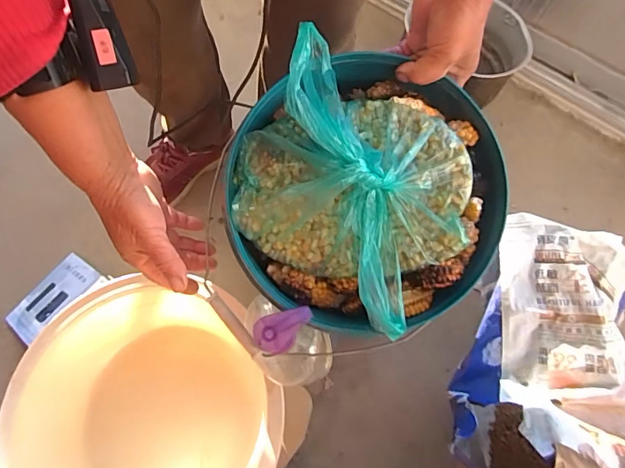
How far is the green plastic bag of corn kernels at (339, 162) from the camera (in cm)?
39.1
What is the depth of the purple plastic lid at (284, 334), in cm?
39.0
